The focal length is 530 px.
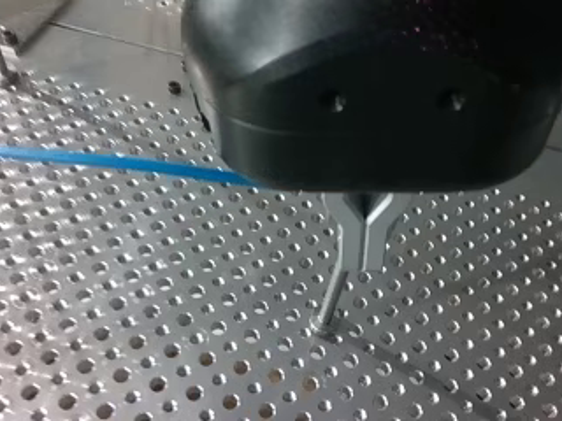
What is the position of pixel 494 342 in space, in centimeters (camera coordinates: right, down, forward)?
(13.3, 8.3, 32.5)

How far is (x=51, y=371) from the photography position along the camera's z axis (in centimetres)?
29.1

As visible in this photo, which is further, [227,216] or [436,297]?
[227,216]

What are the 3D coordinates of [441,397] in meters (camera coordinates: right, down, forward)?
(0.092, 0.107, 0.300)

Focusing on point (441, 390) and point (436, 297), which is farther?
point (436, 297)

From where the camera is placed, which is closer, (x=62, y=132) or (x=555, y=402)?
(x=555, y=402)

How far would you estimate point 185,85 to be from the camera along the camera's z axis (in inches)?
17.72

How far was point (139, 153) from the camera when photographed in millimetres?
400

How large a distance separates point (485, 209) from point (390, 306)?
0.121 meters

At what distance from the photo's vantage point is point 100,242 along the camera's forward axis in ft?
1.129

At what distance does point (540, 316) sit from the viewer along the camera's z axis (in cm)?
34.0

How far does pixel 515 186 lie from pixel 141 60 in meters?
0.326

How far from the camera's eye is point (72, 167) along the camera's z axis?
1.256 ft

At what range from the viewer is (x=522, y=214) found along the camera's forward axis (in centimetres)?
39.5

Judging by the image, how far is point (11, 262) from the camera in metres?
0.333

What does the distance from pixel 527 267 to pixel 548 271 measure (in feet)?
0.050

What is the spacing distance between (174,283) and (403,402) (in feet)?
0.499

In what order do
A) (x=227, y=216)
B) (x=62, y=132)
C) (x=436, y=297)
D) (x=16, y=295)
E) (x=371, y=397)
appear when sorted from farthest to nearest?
(x=62, y=132)
(x=227, y=216)
(x=436, y=297)
(x=16, y=295)
(x=371, y=397)

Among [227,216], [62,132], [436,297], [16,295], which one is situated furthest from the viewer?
[62,132]

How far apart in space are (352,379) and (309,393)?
26 millimetres

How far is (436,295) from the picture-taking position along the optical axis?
0.343 m

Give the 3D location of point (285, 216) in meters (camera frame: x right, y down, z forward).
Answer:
(0.003, 0.004, 0.372)

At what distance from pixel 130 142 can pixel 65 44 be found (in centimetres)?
13.1
